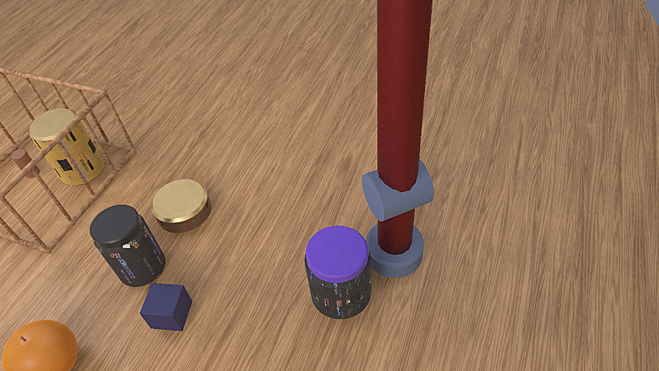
1. How far apart are the point at <162, 329> and the point at <221, 68> in real space, point to point in centimeters?
56.4 cm.
2. Depth estimate for the can at <181, 206>, please. I need it in centimeters.
75.2 cm.
3. What's the camera's distance to the jar at <338, 271> in centimeters?
58.0 cm.
4. How far is the can at <181, 206> to the jar at <338, 271> in centimeters?
29.5 cm.
